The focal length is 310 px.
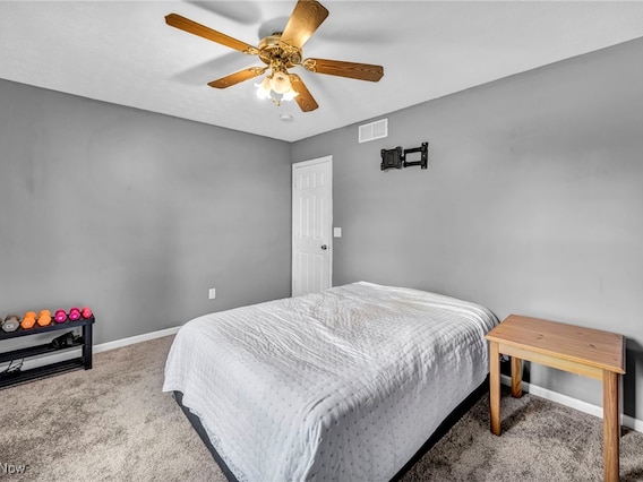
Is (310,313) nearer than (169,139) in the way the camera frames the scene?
Yes

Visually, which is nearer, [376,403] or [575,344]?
[376,403]

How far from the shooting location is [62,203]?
2.75 meters

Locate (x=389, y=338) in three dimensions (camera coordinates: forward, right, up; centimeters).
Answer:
(178, 39, -56)

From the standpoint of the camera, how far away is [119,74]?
7.79 feet

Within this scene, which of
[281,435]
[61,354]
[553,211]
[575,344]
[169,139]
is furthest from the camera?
[169,139]

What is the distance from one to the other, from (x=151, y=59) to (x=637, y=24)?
2990 millimetres

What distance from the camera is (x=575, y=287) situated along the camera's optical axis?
6.97 ft

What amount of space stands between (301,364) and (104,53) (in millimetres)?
2350

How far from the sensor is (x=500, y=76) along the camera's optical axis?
2.39m

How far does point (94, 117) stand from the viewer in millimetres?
2875

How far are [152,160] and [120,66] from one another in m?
1.10

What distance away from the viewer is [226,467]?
1.48m

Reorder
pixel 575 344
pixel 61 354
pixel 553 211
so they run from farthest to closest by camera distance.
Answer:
pixel 61 354
pixel 553 211
pixel 575 344

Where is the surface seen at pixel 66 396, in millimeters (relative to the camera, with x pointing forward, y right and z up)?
(2247, -1821, -1111)

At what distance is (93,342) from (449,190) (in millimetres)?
3578

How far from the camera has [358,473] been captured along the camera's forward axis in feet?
3.93

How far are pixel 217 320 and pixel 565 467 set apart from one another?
2.10 metres

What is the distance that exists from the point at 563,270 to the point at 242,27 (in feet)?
8.56

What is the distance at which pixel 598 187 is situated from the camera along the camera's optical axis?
203cm

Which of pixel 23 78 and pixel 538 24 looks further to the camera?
pixel 23 78

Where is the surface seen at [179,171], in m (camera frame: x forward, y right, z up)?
(3.41, -1.54, 0.76)

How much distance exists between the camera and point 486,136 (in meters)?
2.53
